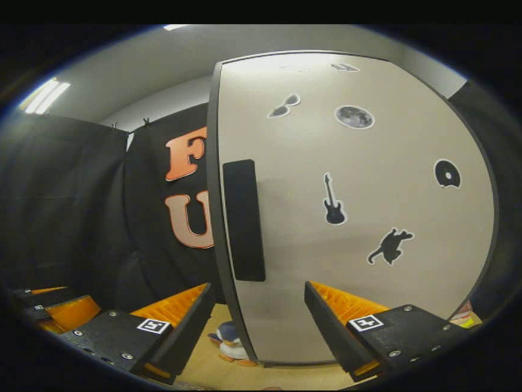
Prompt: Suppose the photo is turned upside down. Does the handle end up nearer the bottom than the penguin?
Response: yes

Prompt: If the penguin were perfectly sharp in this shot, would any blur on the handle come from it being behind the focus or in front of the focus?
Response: in front of the focus

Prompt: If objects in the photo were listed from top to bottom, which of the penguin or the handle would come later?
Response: the penguin

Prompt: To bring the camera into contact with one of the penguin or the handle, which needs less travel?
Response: the handle

